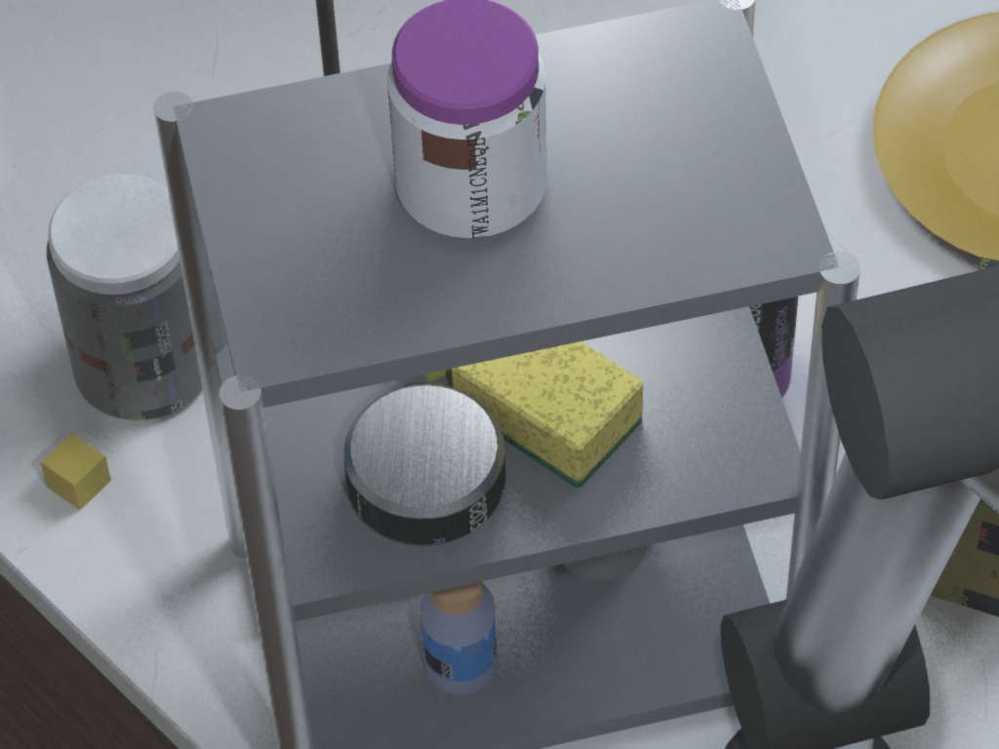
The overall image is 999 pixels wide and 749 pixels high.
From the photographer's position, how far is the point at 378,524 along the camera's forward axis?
1.67 metres

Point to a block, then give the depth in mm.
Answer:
[76,471], 1931 mm

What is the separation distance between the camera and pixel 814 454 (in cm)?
164.1

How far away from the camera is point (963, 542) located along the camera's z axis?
1.84 m

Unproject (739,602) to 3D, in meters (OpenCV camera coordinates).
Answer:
(0.142, 0.135, 1.881)

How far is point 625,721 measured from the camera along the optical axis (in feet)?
6.05

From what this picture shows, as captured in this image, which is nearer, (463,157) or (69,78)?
(463,157)

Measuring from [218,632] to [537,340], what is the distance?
0.46m

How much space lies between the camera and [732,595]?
6.180 ft

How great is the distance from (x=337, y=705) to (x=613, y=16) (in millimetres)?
570

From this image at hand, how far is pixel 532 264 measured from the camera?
1529 mm

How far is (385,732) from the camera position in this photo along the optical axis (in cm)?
183.6

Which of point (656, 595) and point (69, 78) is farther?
point (69, 78)

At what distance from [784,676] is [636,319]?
23.1 cm

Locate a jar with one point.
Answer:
(467, 118)

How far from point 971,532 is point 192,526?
0.47 m

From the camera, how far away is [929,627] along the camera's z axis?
188.7 cm

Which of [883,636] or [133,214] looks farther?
[133,214]

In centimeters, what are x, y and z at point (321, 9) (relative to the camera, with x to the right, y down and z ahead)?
(-10.2, -20.9, 182.0)
